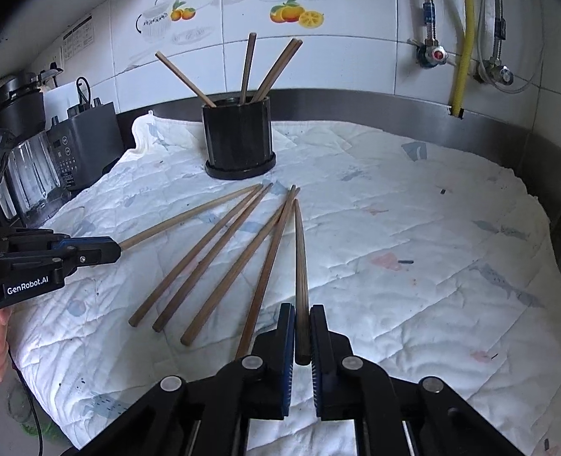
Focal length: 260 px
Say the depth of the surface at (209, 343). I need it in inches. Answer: about 6.3 in
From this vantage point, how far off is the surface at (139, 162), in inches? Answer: about 19.4 in
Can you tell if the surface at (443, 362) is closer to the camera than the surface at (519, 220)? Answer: yes
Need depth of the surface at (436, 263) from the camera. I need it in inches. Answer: about 8.1 in
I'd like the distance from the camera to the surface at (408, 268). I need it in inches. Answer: about 8.0 in
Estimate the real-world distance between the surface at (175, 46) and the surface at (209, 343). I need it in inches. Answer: about 22.6 in
